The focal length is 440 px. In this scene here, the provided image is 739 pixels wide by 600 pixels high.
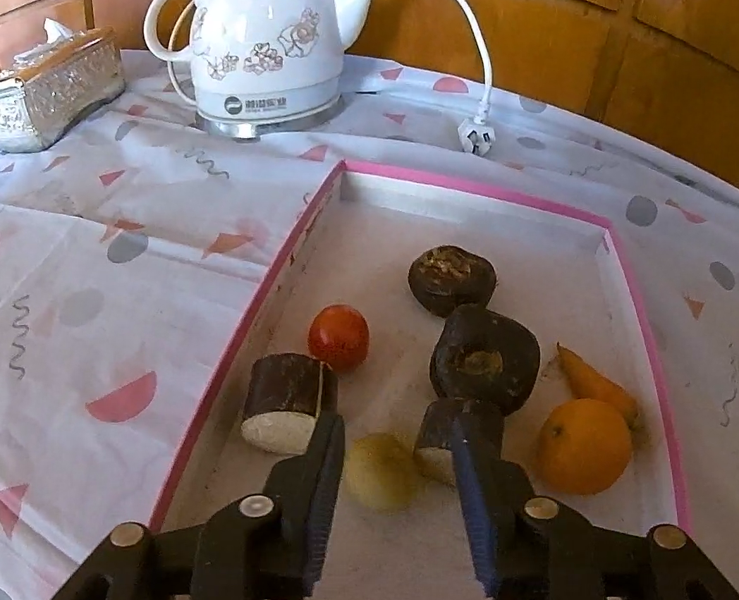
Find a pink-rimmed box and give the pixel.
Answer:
(575, 294)

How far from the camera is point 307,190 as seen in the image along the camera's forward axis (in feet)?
0.955

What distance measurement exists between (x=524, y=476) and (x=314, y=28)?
1.177 ft

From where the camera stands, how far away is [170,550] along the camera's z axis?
0.221 ft

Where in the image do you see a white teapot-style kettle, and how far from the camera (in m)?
[266, 36], 0.298 m

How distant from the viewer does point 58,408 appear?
164mm

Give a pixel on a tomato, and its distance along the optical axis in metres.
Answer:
(338,335), 0.175 metres

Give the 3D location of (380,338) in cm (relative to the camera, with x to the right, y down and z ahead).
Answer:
(0.5, 1.8, 20.6)

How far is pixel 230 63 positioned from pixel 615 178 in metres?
0.368

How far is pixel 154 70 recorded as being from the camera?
0.487 meters

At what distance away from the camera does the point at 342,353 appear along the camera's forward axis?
6.94 inches

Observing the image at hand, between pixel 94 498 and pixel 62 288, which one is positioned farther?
pixel 62 288

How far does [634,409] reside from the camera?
0.164 m

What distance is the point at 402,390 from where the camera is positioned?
0.186 m

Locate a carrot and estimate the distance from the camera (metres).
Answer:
(601, 383), 0.177 metres

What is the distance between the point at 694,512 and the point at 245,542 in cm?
20.3

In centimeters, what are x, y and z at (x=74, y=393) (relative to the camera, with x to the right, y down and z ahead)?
(-14.3, 4.4, 17.0)

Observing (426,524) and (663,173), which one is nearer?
(426,524)

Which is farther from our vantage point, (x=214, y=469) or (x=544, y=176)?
(x=544, y=176)

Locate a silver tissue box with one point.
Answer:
(51, 89)

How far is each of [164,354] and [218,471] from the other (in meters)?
0.070

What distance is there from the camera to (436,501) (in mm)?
151
